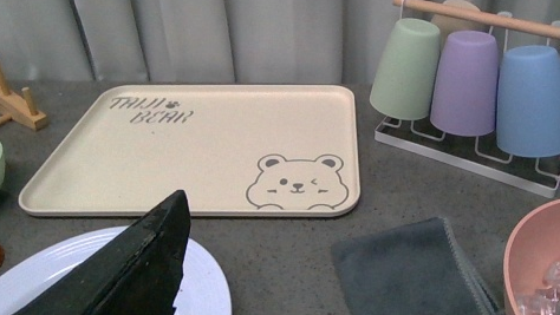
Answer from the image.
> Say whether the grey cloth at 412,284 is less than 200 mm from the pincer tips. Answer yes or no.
no
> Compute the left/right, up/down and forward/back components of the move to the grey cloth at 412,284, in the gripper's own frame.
62 mm right, then 290 mm down, then 206 mm forward
